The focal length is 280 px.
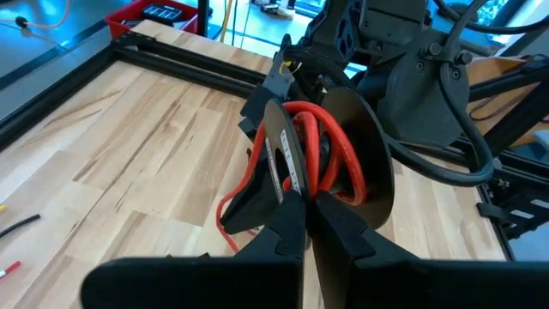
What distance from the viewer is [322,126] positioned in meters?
0.135

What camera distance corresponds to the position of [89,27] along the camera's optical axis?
84.89 inches

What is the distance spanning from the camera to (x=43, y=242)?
0.293 m

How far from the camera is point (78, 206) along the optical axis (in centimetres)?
32.7

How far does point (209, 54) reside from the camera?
610mm

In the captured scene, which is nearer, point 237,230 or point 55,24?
point 237,230

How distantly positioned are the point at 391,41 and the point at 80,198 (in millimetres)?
386

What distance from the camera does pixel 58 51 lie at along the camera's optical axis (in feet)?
6.149

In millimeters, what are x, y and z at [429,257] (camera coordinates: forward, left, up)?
(393, -218, -144)

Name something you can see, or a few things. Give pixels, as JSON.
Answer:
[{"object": "black-and-red coil", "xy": [322, 154]}]

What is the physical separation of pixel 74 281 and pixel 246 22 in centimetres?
279.6

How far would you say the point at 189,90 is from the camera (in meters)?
0.516

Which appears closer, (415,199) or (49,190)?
(49,190)

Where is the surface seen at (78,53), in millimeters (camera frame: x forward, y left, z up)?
(1919, 1388, 724)

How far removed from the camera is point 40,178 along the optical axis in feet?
1.109

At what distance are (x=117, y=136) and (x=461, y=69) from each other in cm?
42.6

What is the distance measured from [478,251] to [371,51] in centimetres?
37.2

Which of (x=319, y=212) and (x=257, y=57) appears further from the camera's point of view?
(x=257, y=57)
